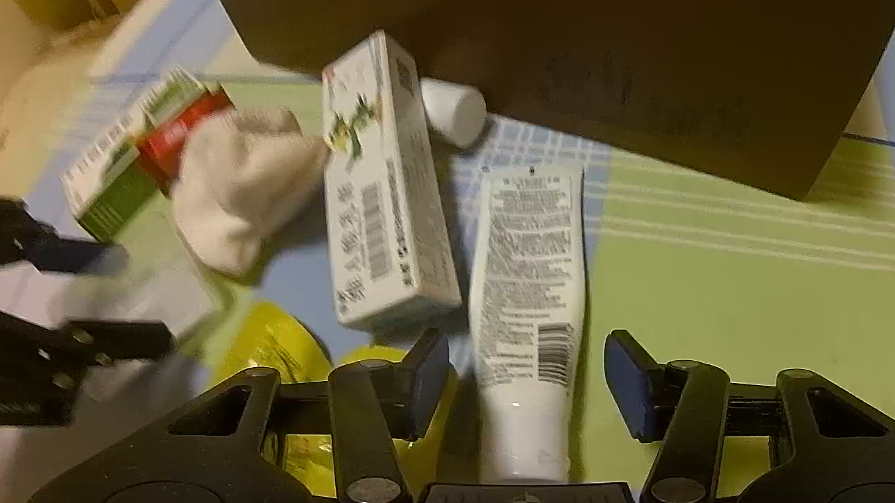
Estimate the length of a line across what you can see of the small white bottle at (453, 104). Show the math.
Physical size ≈ 2.7 cm
Edges: (445, 142), (458, 84)
Apparent size = sqrt((458 - 445)^2 + (142 - 84)^2) = 59 px
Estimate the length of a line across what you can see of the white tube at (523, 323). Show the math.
Physical size ≈ 4.0 cm
Edges: (470, 323), (584, 323)
Apparent size = 584 - 470 = 114 px
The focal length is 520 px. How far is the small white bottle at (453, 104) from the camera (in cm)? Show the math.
Distance from the camera = focal length * physical size / apparent size = 520 * 2.7 / 59 = 23.8 cm
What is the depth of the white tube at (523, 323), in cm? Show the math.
Distance from the camera = focal length * physical size / apparent size = 520 * 4.0 / 114 = 18.2 cm
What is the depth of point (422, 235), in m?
0.180
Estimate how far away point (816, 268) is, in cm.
19.2
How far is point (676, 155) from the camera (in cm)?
22.1
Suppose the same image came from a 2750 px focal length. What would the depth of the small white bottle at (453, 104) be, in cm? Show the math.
Distance from the camera = focal length * physical size / apparent size = 2750 * 2.7 / 59 = 125.8 cm
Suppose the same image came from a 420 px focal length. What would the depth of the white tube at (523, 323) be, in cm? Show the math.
Distance from the camera = focal length * physical size / apparent size = 420 * 4.0 / 114 = 14.7 cm
